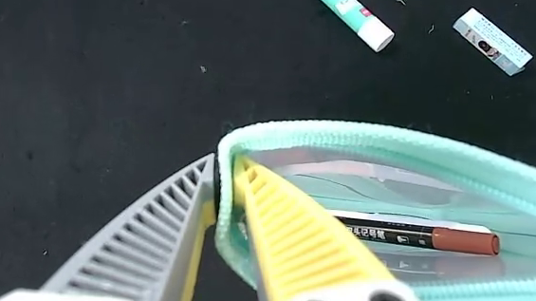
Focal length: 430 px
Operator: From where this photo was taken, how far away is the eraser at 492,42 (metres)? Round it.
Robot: About 0.29 m
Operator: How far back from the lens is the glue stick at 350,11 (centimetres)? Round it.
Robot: About 30 cm
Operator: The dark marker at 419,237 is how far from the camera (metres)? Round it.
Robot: About 0.22 m
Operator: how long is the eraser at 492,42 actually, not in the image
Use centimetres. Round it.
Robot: About 5 cm
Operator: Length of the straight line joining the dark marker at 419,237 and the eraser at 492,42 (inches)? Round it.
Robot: About 6 in
